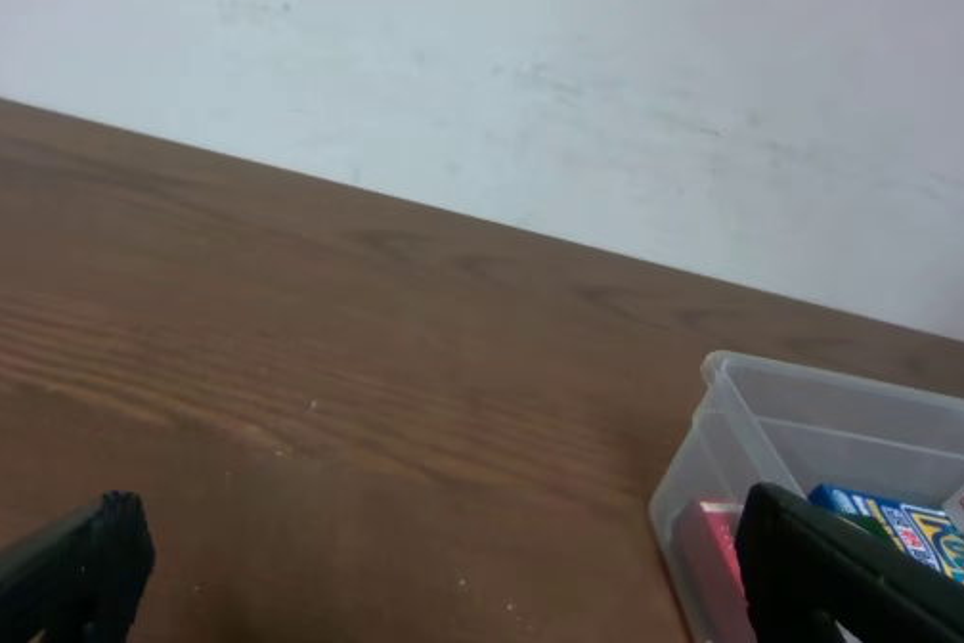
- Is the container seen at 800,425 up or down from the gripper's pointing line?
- down
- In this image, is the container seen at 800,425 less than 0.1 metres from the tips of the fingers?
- no
